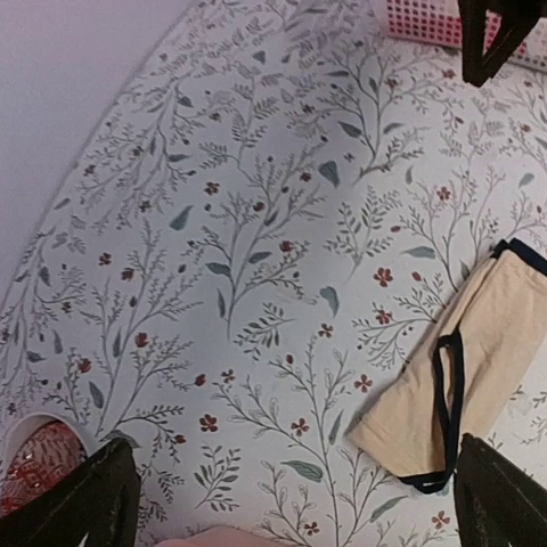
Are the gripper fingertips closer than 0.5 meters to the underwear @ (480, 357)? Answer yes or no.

yes

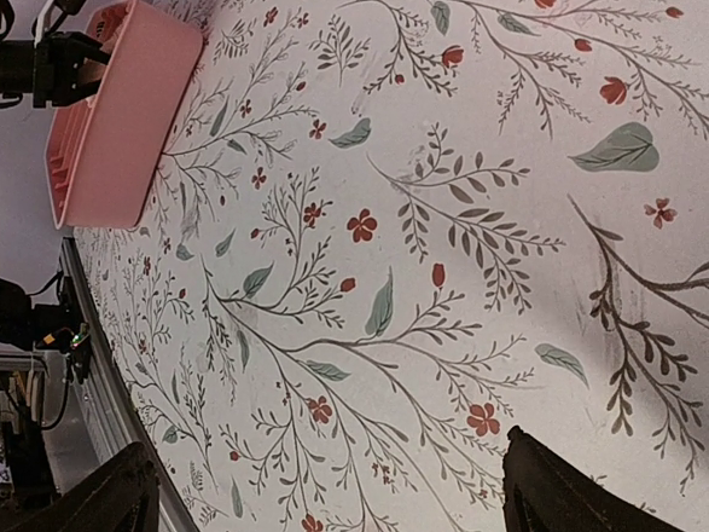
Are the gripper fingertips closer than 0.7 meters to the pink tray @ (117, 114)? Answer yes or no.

yes

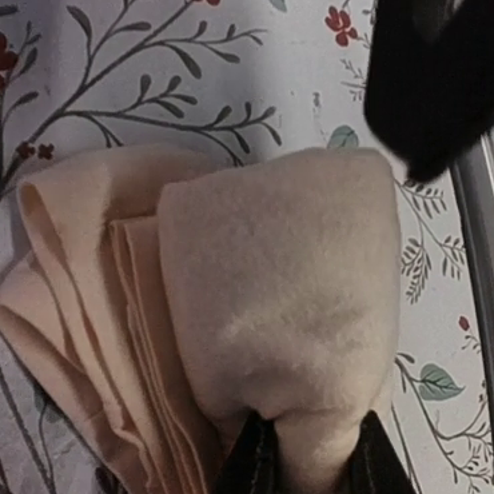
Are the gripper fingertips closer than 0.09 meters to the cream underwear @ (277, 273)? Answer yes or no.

yes

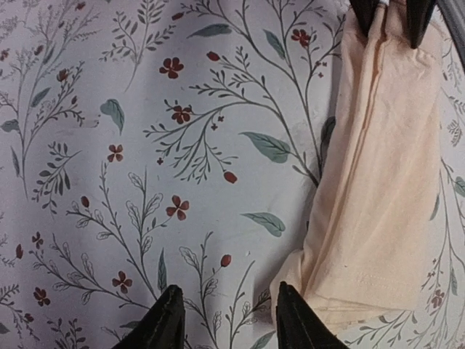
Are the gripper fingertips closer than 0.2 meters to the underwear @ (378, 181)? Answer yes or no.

yes

